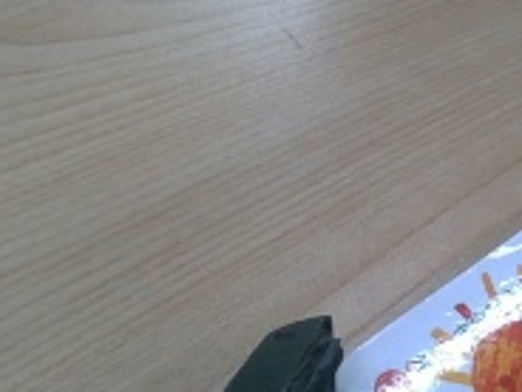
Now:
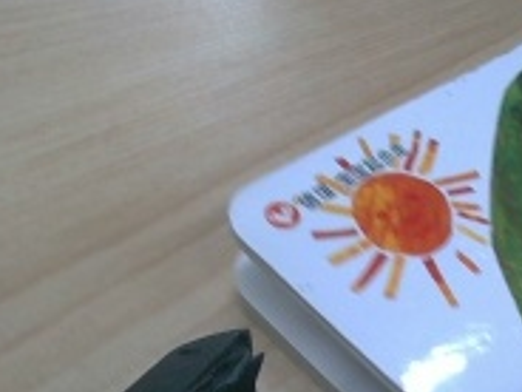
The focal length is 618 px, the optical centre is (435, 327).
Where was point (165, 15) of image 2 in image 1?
[226, 86]
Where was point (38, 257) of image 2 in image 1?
out of view
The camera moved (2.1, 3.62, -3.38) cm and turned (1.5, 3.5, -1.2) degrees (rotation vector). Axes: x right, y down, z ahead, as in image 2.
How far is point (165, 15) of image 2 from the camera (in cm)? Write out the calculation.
Same point in image 1: (226, 86)
Lens distortion: small
Without the rotation = (226, 86) rotated by (-1.5, -3.5, 1.2) degrees = (190, 95)
Parallax in y = 95 - 15 = 80 px
Pixels from centre = 95 - 327 = -232 px
Depth = (focal length × move down - pixels from centre × move ahead) / parallax = (618 × 3.62 - (-232) × (-3.38)) / 80 = (2237.16 - 784.16) / 80 = 1453 / 80 = 18.2 cm
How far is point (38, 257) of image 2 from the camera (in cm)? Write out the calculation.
Same point in image 1: out of view, so can't triangulate
Estimated depth ≈ 13.6 cm
